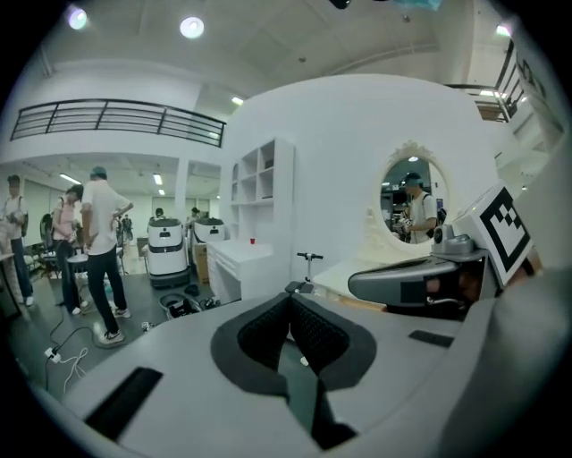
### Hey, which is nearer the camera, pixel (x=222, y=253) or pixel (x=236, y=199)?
pixel (x=222, y=253)

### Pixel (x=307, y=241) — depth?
1.27m

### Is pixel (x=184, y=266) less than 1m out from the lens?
no

